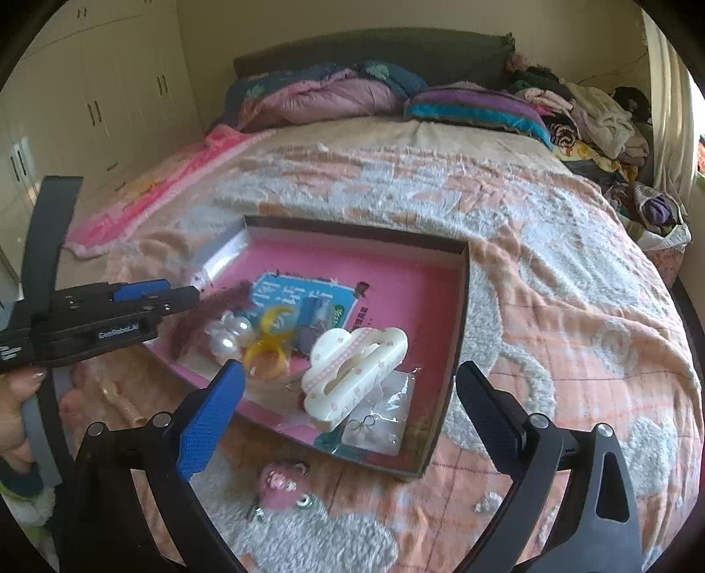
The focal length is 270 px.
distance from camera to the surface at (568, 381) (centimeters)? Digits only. 16.6
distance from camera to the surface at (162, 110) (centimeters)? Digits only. 165.7
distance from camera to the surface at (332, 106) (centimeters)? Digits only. 102.8
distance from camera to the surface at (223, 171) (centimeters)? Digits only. 67.5
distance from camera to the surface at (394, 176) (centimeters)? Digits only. 48.5
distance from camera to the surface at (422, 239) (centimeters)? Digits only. 28.1
